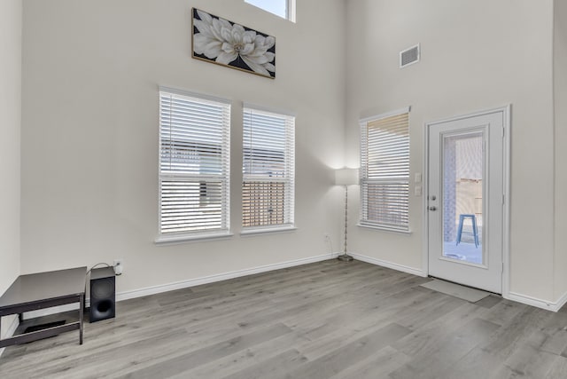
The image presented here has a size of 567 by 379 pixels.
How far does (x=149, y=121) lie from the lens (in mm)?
3279

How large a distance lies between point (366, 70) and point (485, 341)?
3.98 m

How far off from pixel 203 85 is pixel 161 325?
271cm

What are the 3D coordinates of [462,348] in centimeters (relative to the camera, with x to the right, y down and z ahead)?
(137, 121, 223)

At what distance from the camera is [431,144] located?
153 inches

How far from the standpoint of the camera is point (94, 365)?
200cm

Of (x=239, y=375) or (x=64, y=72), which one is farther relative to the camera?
(x=64, y=72)

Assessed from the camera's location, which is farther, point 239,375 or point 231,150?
point 231,150

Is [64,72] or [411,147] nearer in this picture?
[64,72]

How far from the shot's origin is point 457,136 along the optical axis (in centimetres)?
362

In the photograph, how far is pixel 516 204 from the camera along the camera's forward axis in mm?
3109

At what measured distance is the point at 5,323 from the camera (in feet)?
7.55

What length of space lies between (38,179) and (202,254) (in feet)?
5.96

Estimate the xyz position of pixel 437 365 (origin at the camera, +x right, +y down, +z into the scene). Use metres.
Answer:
(1.06, 1.22, 2.02)

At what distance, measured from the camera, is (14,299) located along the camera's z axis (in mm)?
2076

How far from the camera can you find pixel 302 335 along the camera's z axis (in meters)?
2.42

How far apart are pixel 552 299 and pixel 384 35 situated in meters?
3.99

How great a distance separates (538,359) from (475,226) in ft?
5.37

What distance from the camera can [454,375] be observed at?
1913mm

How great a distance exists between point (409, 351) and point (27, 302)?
9.14 ft

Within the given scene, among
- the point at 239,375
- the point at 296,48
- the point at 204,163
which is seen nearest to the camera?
the point at 239,375

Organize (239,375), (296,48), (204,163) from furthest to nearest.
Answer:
(296,48), (204,163), (239,375)

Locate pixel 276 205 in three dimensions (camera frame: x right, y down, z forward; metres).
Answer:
(-0.10, 0.24, 4.38)
